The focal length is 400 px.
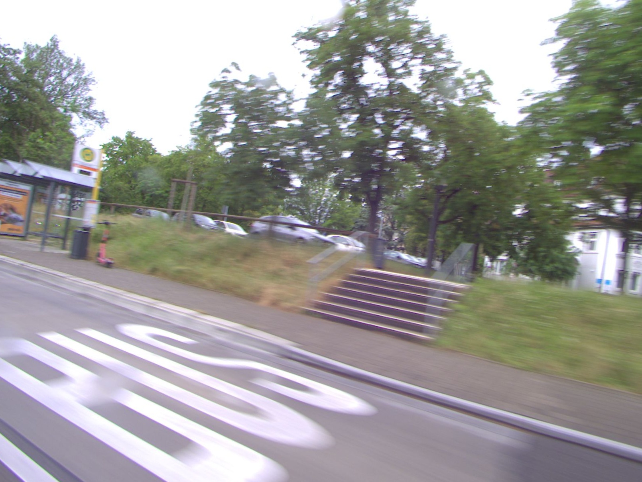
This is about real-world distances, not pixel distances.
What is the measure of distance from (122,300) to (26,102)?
80.0ft

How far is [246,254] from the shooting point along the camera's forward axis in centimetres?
1153

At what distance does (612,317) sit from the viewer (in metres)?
7.09

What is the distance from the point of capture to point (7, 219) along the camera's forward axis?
53.1 feet

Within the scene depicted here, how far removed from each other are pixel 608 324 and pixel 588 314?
34 centimetres

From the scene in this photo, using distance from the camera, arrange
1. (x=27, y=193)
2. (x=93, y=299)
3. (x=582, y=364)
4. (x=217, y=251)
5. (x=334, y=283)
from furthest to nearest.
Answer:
(x=27, y=193), (x=217, y=251), (x=334, y=283), (x=93, y=299), (x=582, y=364)

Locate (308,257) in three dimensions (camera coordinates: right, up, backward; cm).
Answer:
(-31, -42, -1037)

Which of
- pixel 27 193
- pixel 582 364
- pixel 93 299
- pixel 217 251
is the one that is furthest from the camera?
pixel 27 193

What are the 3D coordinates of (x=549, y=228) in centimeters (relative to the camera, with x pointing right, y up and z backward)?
(1231, 65, -2070)

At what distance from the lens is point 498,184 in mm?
17885

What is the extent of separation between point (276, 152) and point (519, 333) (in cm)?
694

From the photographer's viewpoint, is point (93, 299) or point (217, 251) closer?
point (93, 299)

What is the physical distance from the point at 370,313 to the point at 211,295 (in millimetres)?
3620

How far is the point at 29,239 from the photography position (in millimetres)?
17073

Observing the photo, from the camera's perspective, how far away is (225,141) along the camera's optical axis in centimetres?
1267

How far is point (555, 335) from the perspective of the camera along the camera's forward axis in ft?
21.8

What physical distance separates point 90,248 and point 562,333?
1327 centimetres

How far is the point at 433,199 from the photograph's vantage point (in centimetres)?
2045

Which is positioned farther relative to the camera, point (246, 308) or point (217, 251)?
point (217, 251)

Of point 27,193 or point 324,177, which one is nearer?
point 324,177

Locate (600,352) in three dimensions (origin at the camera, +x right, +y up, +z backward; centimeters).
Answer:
(446, -170, -603)

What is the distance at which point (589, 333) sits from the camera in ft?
21.5

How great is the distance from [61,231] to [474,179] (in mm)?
18044
